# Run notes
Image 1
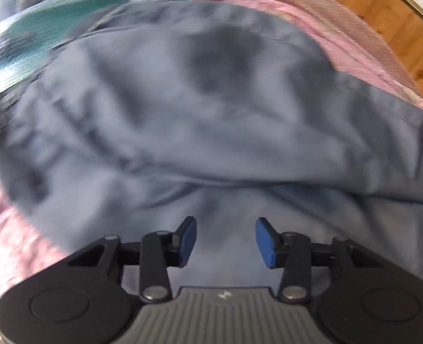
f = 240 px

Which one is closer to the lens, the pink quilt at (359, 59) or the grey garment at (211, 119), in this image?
grey garment
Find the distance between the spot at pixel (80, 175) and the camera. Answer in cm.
19.2
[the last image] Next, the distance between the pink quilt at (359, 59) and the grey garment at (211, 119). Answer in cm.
44.4
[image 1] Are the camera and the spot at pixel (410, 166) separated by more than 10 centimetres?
yes
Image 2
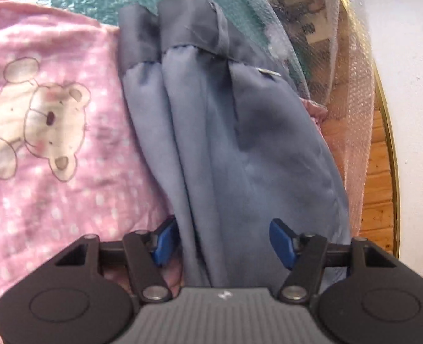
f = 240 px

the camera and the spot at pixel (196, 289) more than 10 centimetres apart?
no
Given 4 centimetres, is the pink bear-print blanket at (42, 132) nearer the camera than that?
no
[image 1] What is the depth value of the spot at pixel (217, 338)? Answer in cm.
4.4
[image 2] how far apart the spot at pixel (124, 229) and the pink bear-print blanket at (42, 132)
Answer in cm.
6.4
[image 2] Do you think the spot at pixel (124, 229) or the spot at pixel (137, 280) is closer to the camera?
spot at pixel (137, 280)
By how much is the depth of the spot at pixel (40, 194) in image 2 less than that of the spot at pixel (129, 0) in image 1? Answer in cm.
28.2
